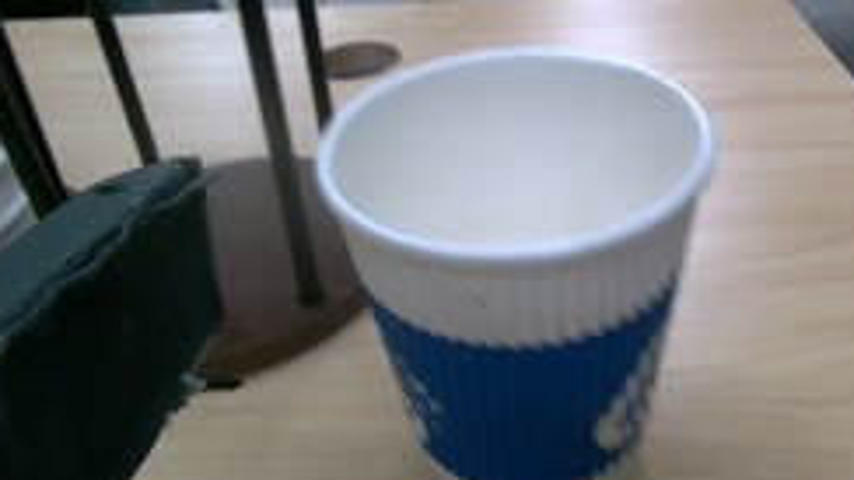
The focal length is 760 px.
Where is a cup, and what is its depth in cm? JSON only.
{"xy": [523, 282], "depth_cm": 12.7}
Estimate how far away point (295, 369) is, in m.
0.223
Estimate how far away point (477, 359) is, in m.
0.140
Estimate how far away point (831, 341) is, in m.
0.224
